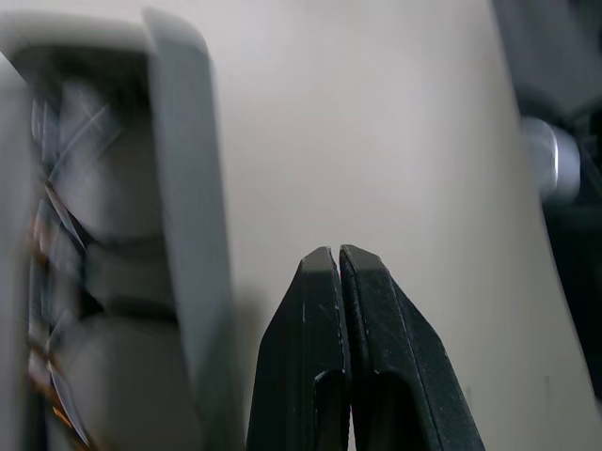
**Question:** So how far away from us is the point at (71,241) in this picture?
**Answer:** 0.111 m.

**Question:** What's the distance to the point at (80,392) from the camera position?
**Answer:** 0.096 m.

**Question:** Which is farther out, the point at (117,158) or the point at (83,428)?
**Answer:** The point at (117,158).

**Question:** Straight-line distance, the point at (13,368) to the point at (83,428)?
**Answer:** 0.025 m.

